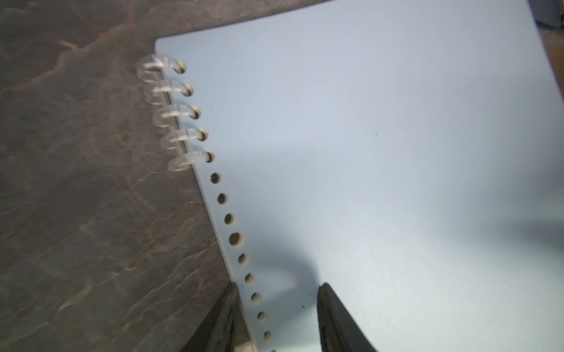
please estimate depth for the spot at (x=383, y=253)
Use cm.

The camera sees the spot at (x=383, y=253) at a depth of 9.7 cm.

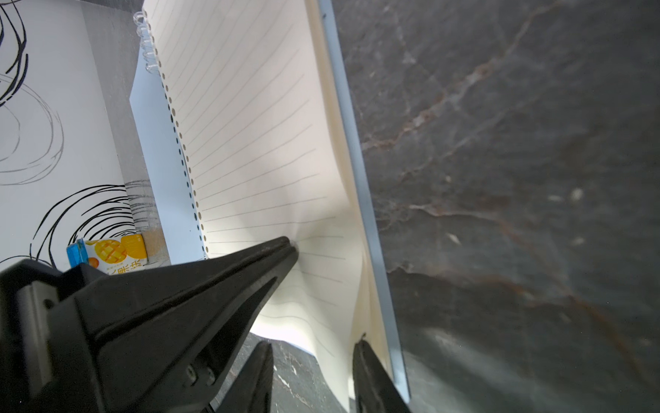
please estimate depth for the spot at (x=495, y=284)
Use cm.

The camera sees the spot at (x=495, y=284) at a depth of 7.2 cm.

